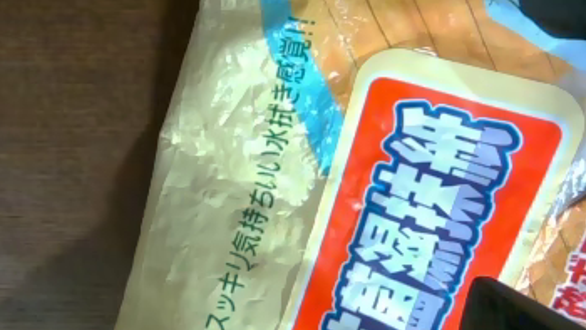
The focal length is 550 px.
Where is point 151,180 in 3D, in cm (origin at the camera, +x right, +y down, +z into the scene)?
(-4.5, 0.5, 17.1)

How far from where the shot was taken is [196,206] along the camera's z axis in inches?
6.29

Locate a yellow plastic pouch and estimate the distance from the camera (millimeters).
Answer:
(382, 151), 143 millimeters

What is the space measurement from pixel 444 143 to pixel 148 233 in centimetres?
8.7

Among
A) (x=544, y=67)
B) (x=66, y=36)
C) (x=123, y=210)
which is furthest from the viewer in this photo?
(x=123, y=210)

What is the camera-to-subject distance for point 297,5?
5.12 inches

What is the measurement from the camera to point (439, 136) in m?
0.138

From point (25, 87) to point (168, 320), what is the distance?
0.269ft

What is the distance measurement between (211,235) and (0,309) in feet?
0.287

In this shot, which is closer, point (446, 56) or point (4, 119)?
point (446, 56)

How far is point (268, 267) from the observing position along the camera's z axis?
15.9 cm

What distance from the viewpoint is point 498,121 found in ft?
0.439

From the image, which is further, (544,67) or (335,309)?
(335,309)

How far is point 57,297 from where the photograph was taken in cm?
18.2

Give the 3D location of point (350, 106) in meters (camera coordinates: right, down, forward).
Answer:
(0.014, -0.015, 0.141)

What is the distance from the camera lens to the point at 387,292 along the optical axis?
0.503 feet

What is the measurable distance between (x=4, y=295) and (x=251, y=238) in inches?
3.70

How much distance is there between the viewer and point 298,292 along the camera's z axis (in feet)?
0.520
